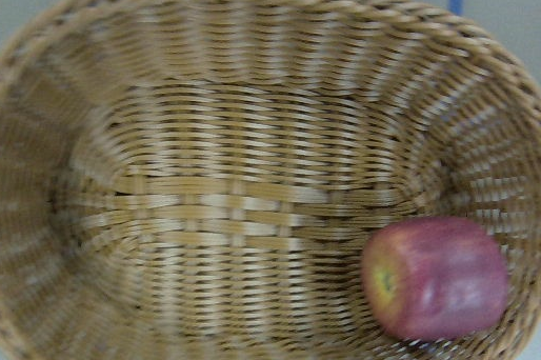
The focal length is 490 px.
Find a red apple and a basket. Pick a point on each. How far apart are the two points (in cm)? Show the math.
Red apple: at (435, 279), depth ≈ 28.1 cm
Basket: at (180, 162), depth ≈ 31.3 cm
Offset in the image plane ≈ 16.7 cm
Depth offset = 31.3 − 28.1 = 3.2 cm
Straight-line distance = √(offset in the image plane² + depth offset²) = √(16.7² + 3.2²) = 17.0 cm
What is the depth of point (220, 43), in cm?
28.2
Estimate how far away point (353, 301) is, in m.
0.345
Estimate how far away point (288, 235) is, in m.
0.331
